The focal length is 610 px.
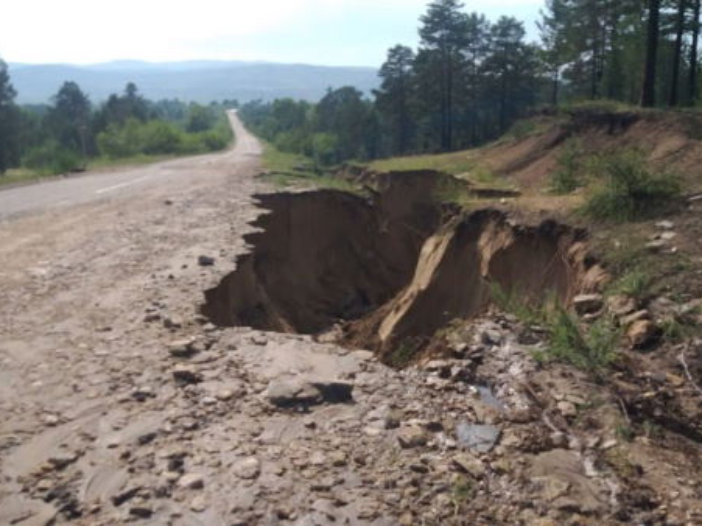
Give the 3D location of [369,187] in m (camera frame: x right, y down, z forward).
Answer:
(0.66, -2.66, 21.40)

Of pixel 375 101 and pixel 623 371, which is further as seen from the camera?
pixel 375 101

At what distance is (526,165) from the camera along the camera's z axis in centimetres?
1591

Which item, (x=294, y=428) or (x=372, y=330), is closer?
(x=294, y=428)

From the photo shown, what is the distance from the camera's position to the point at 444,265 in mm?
12041

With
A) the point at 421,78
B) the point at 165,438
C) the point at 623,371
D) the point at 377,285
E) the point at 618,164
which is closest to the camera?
the point at 165,438

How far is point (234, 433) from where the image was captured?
166 inches

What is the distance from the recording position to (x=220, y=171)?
871 inches

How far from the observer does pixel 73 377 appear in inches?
201

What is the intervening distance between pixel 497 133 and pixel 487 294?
1366 inches

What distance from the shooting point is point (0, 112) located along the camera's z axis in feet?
153

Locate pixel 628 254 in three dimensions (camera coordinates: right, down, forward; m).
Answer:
(3.18, -0.10, 6.91)

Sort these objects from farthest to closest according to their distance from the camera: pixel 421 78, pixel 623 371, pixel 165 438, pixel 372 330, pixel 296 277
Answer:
pixel 421 78
pixel 296 277
pixel 372 330
pixel 623 371
pixel 165 438

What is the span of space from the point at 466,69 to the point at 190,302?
39.1m

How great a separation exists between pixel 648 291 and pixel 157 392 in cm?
468

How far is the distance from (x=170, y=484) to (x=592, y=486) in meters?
2.53

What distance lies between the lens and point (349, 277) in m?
17.6

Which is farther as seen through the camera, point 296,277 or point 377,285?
point 377,285

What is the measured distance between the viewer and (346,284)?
17.2 m

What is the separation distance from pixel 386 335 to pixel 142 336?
19.1ft

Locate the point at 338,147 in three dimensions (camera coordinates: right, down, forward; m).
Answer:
(-1.29, -12.12, 63.56)

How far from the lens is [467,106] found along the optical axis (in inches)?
1716

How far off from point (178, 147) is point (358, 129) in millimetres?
16898
